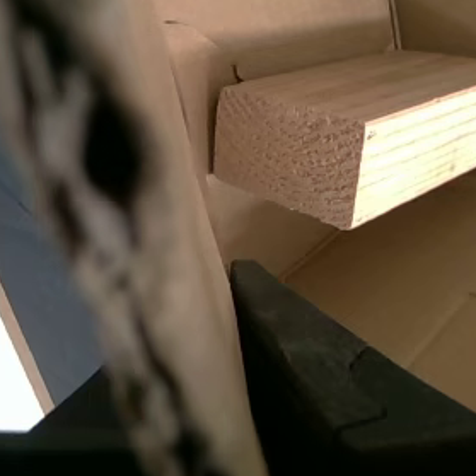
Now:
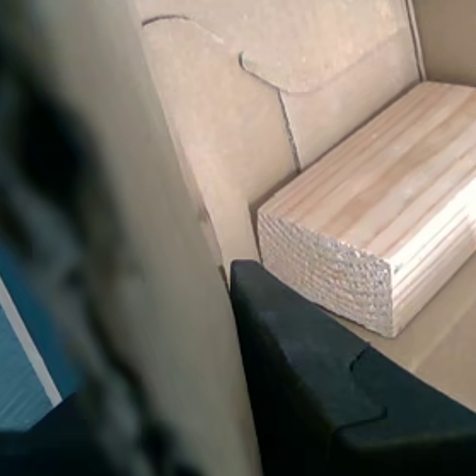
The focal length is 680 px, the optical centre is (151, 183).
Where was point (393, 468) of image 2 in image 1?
on the gripper
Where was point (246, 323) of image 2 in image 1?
on the gripper
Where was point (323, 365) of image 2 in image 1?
on the gripper
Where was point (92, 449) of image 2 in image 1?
on the gripper
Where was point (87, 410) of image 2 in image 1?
on the gripper
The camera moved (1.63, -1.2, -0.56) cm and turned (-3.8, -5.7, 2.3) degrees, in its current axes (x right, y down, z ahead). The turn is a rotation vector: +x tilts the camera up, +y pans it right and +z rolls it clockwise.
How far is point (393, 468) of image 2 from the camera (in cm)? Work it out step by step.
In image 1: it moves with the camera, so can't triangulate
Estimated depth ≈ 4.8 cm
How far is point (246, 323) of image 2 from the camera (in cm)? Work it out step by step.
In image 1: it moves with the camera, so can't triangulate
Estimated depth ≈ 8.7 cm
